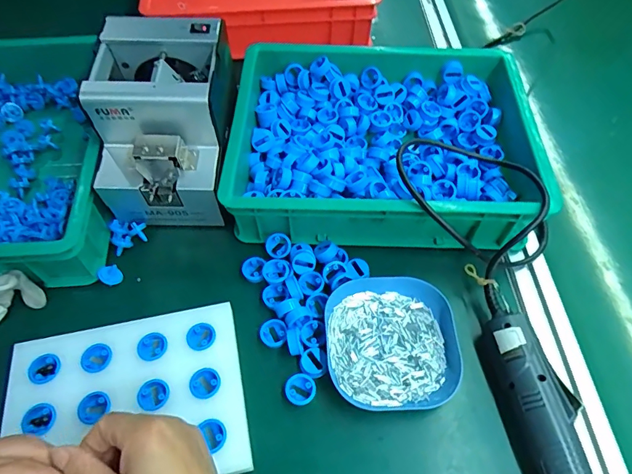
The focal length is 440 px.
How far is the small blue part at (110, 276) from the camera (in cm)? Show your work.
Edge pixels: (97, 275), (123, 275)
Actual size ~ 2.8 cm
Size in pixels = 123 - 97 = 26 px
Depth = focal length * actual size / size in pixels = 440 * 2.8 / 26 = 47.4 cm
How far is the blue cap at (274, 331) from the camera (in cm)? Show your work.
Edge pixels: (272, 318), (272, 348)
Actual size ~ 2.9 cm
Size in pixels = 348 - 318 = 30 px
Depth = focal length * actual size / size in pixels = 440 * 2.9 / 30 = 42.5 cm
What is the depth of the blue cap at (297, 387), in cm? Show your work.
Edge pixels: (299, 373), (299, 406)
Actual size ~ 3.1 cm
Size in pixels = 406 - 373 = 33 px
Depth = focal length * actual size / size in pixels = 440 * 3.1 / 33 = 41.3 cm
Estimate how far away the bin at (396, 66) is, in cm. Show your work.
Edge pixels: (217, 192), (562, 199)
Actual size ~ 41.3 cm
Size in pixels = sqrt((562 - 217)**2 + (199 - 192)**2) = 345 px
Depth = focal length * actual size / size in pixels = 440 * 41.3 / 345 = 52.7 cm
